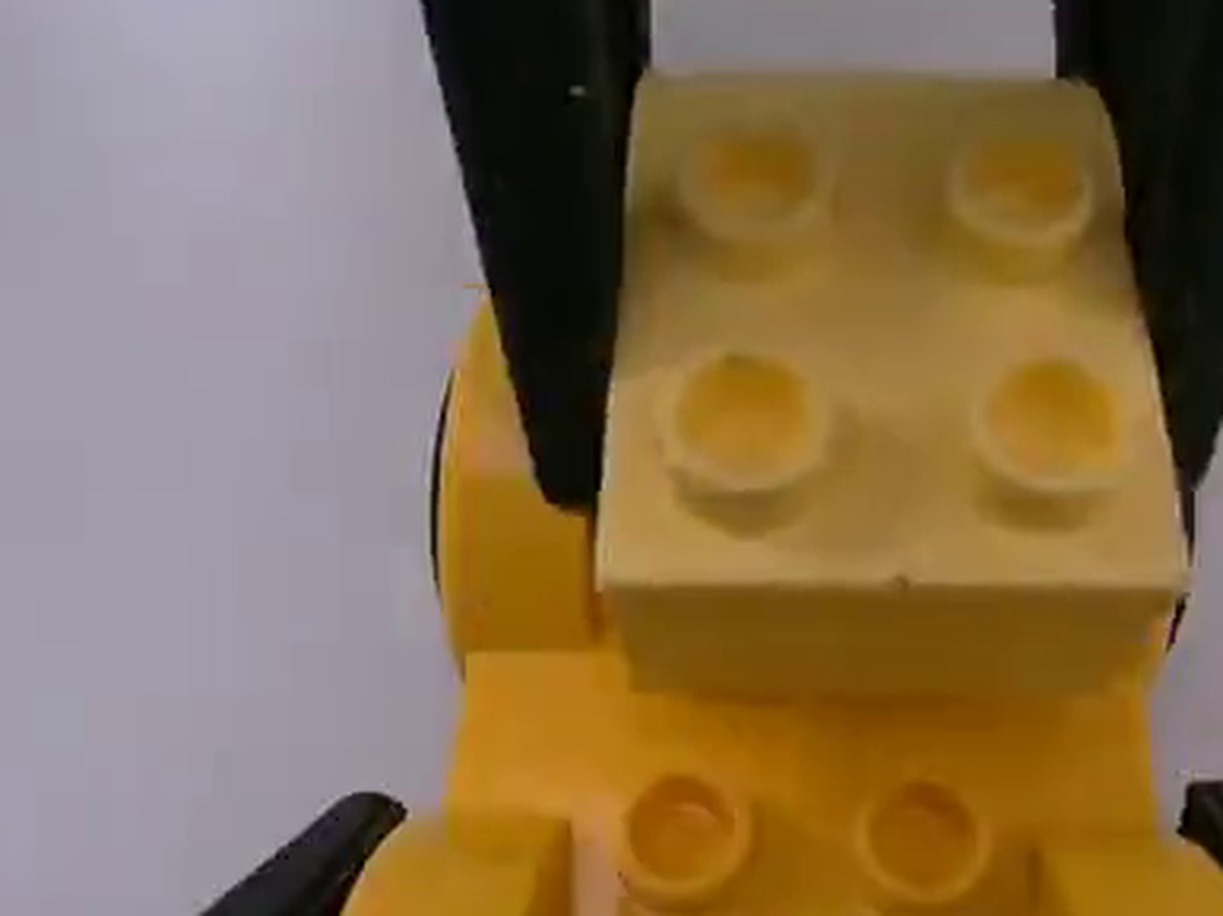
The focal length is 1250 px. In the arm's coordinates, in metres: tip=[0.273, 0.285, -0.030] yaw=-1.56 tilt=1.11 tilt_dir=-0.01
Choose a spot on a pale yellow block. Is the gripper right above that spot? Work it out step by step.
Pale yellow block: at (891, 359)
Where the gripper would land: (808, 860)
Offset right in the picture: about 0.004 m
Offset up in the picture: about 0.017 m
Picture right, in the arm's axes = (cos(yaw), sin(yaw)) = (cos(-1.56), sin(-1.56)) = (0.011, -1.000)
Picture up, in the arm's axes = (-sin(yaw), cos(yaw)) = (1.000, 0.011)
Move = offset right * picture right + offset up * picture up = 0.004 * (0.011, -1.000) + 0.017 * (1.000, 0.011) = (0.017, -0.004) m
Goal = tip + move = (0.273, 0.285) + (0.017, -0.004) = (0.290, 0.281) m
Distance to move = sqrt(0.017^2 + (-0.004)^2) = 0.017 m
Lined up (within 0.02 m)? 0.017 < 0.02, so yes
